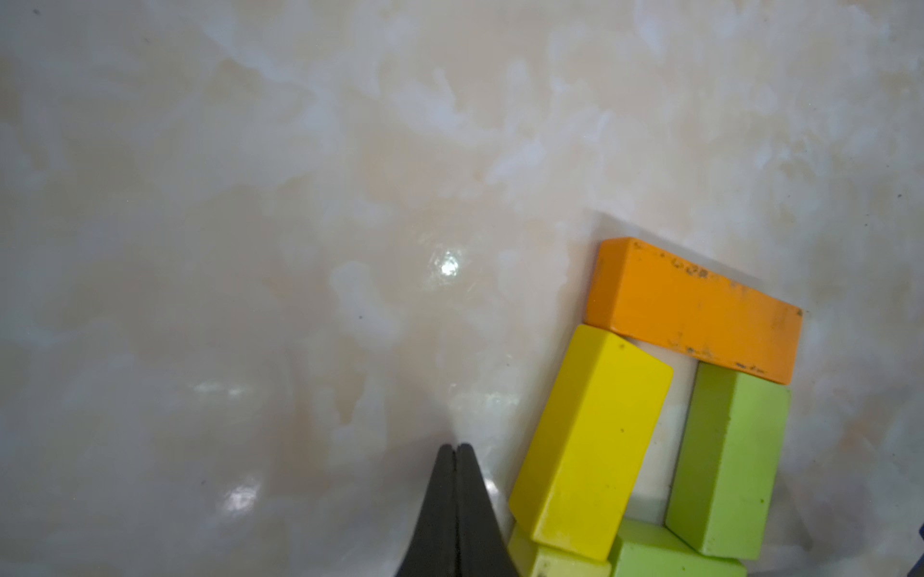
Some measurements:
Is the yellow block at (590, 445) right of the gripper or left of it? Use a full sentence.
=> Compared with the jaws, the yellow block at (590, 445) is off to the right.
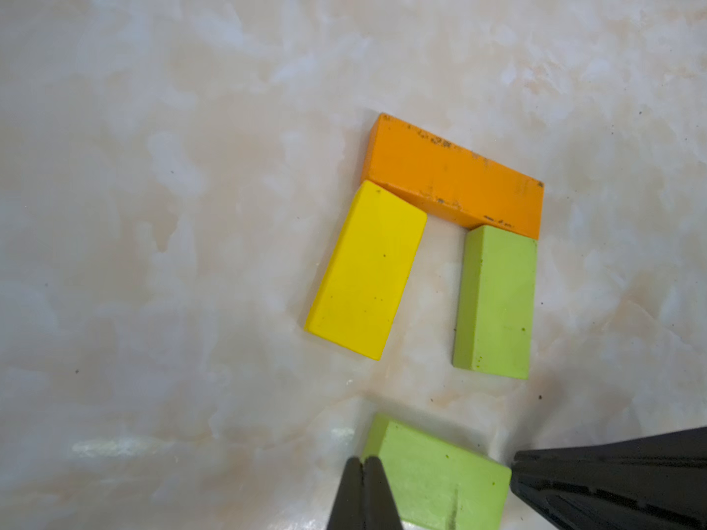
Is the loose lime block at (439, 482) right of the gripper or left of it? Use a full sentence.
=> Compared with the jaws, the loose lime block at (439, 482) is off to the right.
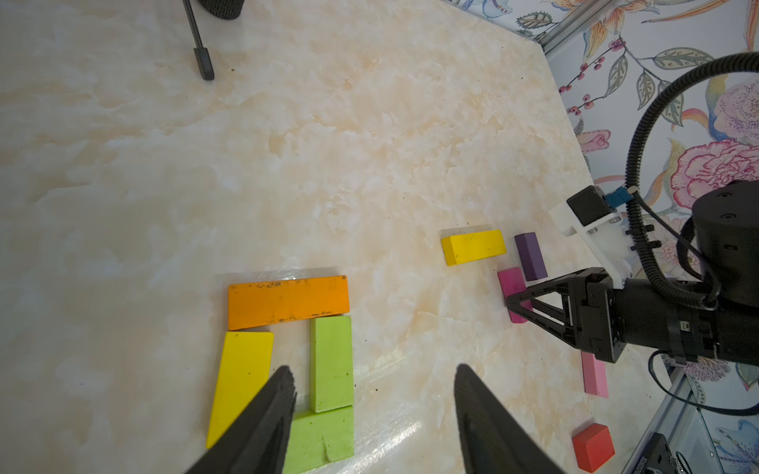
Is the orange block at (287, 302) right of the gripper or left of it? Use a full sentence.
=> Compared with the jaws, the orange block at (287, 302) is off to the left.
